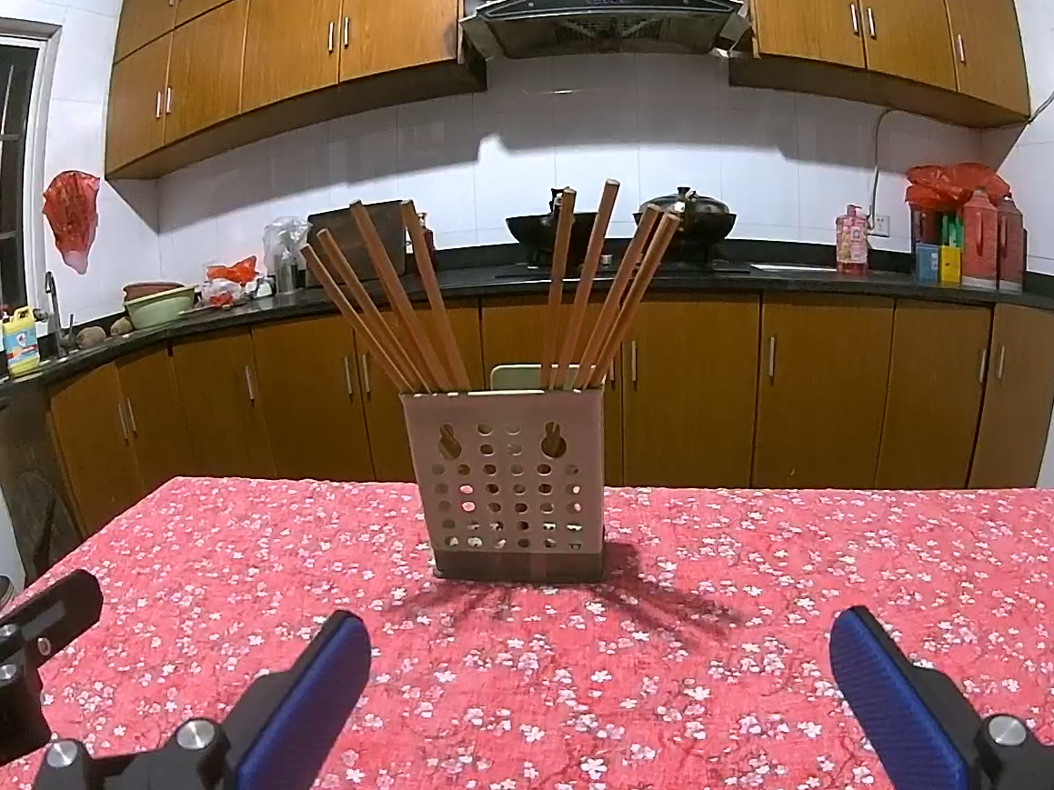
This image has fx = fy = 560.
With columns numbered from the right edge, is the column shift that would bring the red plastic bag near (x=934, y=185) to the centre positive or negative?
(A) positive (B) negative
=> A
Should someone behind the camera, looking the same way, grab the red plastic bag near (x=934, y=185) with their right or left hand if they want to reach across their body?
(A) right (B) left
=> B
